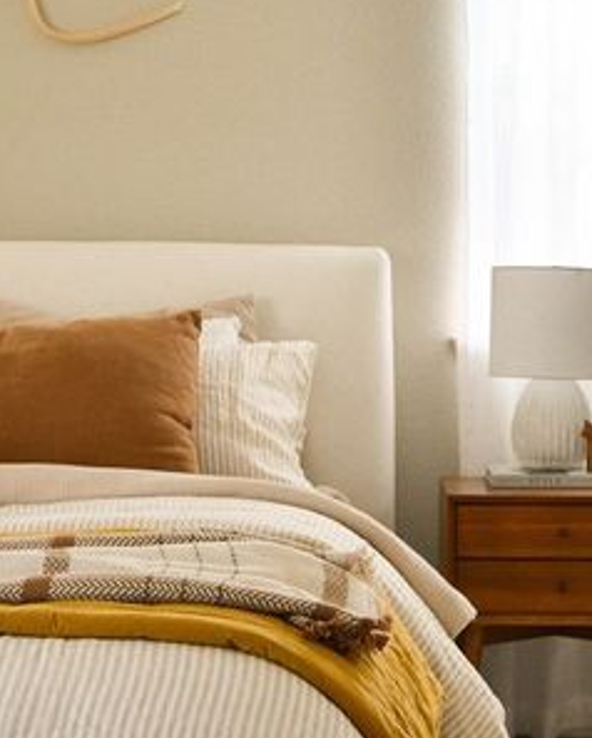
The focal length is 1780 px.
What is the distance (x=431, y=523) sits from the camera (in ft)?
13.4

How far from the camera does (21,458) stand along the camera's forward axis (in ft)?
10.3

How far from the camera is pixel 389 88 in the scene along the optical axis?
4016mm

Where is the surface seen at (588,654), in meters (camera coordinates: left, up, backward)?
(-0.66, -0.65, -4.02)

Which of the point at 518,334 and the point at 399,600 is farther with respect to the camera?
the point at 518,334

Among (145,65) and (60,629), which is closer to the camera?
(60,629)

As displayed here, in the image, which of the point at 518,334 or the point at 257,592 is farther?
the point at 518,334

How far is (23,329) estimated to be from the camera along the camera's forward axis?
3.32 metres

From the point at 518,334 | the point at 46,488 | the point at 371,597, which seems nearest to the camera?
the point at 371,597

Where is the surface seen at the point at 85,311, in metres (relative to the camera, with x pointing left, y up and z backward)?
(0.45, 0.12, -3.82)

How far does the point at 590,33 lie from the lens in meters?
3.96

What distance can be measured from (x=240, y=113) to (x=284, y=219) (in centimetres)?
26

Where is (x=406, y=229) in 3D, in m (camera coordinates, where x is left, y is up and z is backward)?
(-0.25, 0.31, -4.02)

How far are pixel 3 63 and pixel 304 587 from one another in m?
2.20

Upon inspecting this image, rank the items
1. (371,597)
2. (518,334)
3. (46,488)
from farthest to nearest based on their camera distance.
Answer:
1. (518,334)
2. (46,488)
3. (371,597)

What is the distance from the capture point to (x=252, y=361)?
3589 millimetres

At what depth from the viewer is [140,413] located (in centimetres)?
317

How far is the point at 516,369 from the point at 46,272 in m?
1.03

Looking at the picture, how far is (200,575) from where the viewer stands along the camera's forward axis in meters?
2.03

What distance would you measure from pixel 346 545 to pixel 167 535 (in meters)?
0.49

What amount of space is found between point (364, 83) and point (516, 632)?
1268 millimetres

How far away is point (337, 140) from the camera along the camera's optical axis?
402cm

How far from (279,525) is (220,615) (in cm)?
66
